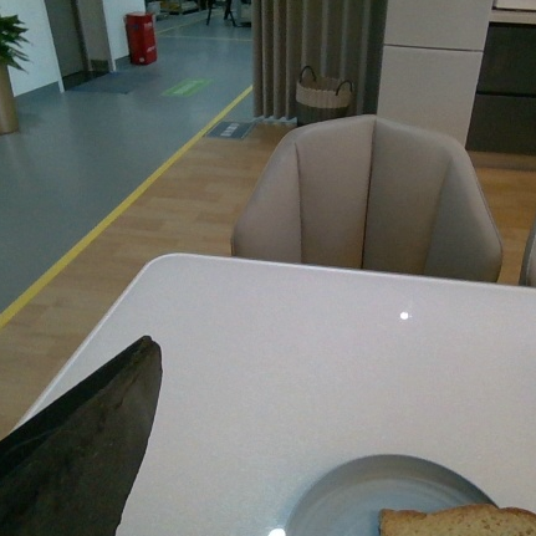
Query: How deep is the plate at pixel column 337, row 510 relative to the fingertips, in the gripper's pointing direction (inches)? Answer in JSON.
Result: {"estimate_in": 7.3}
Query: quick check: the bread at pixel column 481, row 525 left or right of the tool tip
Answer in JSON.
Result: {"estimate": "right"}
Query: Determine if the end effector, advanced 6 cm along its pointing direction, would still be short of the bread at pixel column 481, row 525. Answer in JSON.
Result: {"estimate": true}
